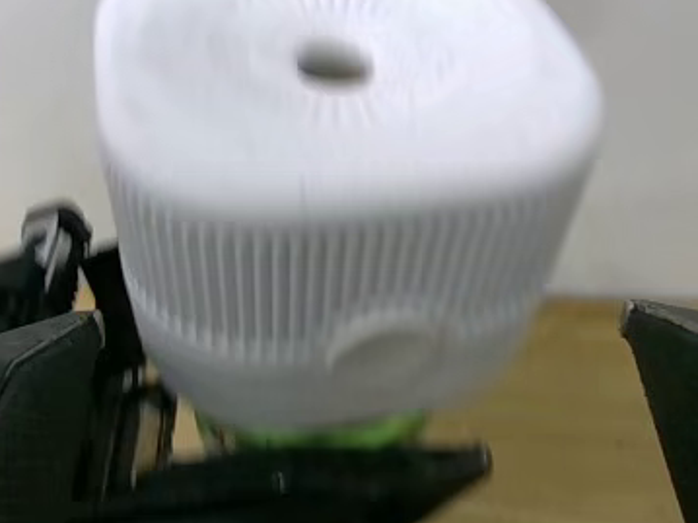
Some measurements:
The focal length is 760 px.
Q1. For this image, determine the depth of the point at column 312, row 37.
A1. 96 millimeters

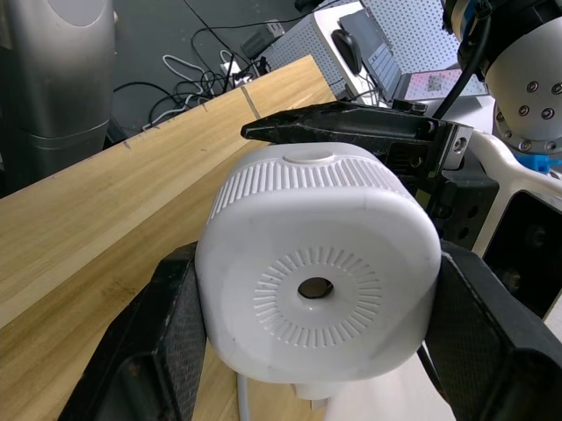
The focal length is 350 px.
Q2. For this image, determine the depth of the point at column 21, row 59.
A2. 260 millimeters

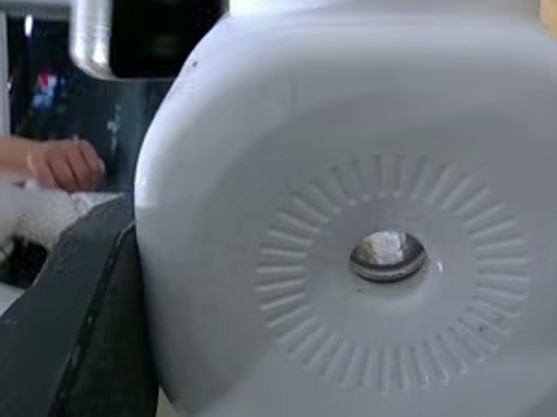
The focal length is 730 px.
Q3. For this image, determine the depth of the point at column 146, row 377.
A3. 88 millimeters

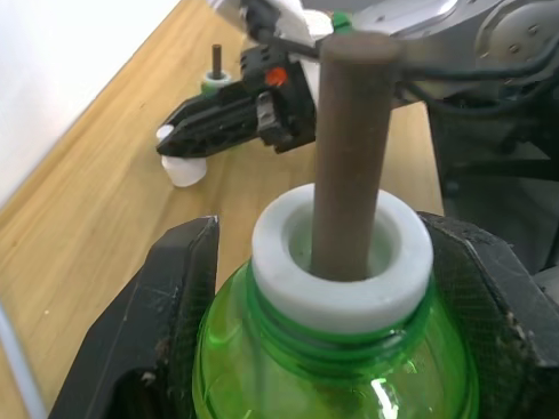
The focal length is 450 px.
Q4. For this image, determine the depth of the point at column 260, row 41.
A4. 230 millimeters

